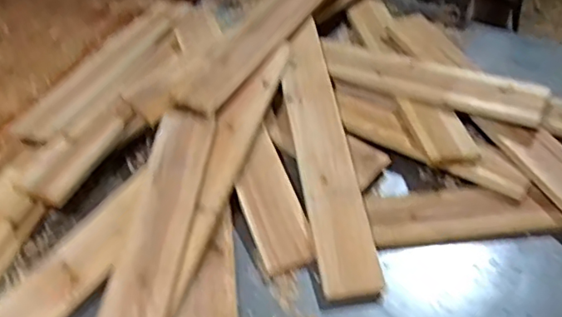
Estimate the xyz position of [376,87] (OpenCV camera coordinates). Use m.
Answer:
(0.160, -0.119, 0.947)

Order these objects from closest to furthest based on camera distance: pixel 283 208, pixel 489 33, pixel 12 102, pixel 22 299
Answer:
1. pixel 22 299
2. pixel 283 208
3. pixel 12 102
4. pixel 489 33

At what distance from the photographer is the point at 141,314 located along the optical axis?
0.671 m

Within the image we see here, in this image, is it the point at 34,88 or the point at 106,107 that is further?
the point at 34,88

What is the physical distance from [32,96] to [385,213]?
651mm

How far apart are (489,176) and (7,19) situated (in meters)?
0.978

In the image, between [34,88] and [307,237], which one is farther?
[34,88]

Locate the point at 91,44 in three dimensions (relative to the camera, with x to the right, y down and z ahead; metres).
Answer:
(-0.371, -0.223, 1.099)

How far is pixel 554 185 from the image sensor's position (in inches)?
31.52

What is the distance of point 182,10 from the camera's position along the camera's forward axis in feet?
3.505

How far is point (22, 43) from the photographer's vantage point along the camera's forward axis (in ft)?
3.560

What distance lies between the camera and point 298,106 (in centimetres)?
88.6

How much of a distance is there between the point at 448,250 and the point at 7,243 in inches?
23.78

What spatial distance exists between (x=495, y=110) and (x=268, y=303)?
0.450 metres

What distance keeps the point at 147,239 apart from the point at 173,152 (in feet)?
0.439

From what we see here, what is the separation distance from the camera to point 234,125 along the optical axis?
2.786 feet

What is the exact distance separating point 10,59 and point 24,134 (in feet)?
0.990

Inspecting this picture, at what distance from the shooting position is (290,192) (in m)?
0.820

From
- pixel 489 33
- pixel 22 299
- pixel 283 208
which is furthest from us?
pixel 489 33

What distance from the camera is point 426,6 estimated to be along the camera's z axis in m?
1.172

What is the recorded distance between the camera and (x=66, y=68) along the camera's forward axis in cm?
106.2

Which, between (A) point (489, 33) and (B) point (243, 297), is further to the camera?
(A) point (489, 33)

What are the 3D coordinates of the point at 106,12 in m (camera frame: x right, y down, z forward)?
(-0.363, -0.303, 1.172)
